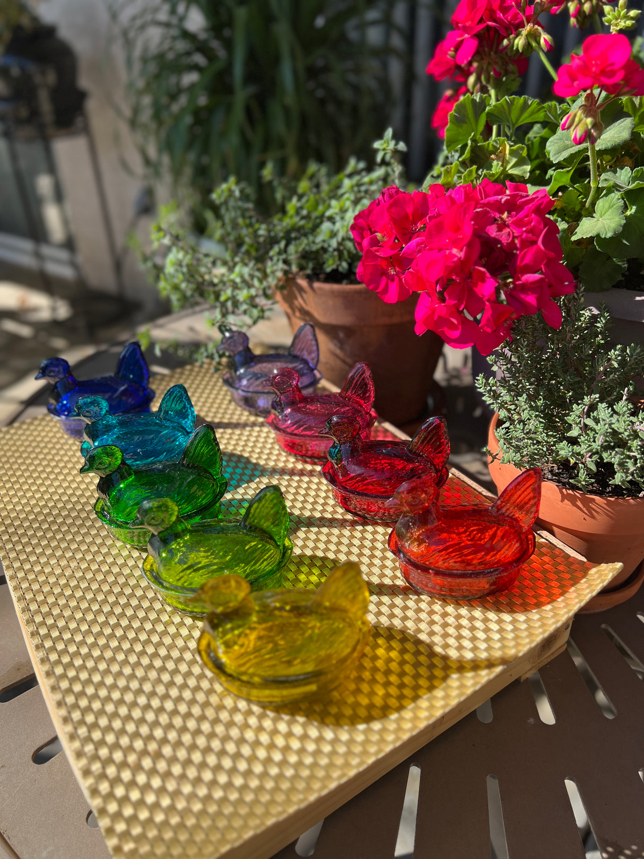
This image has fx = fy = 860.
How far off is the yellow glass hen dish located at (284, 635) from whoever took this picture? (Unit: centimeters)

I'd estimate 35.3 cm.

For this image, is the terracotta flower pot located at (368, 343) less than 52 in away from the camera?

Yes

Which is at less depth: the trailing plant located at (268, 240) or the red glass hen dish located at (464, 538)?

The red glass hen dish is closer.

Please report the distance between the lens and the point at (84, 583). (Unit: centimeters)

It's 41.2 cm away.

